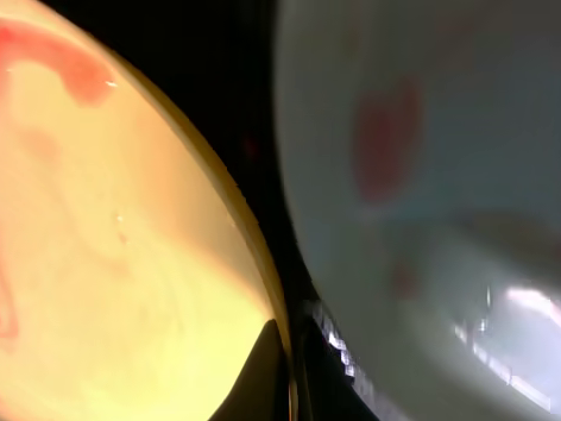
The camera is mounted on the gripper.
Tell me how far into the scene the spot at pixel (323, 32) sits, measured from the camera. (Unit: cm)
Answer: Close to 8.1 centimeters.
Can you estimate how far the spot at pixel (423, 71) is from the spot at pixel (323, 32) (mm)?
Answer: About 22 millimeters apart.
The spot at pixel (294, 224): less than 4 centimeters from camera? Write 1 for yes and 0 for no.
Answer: 0
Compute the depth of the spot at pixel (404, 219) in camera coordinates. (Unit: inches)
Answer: It's 3.6 inches away.
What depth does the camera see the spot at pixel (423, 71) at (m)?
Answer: Somewhere near 0.079 meters.
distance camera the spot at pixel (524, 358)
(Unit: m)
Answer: Approximately 0.095 meters.
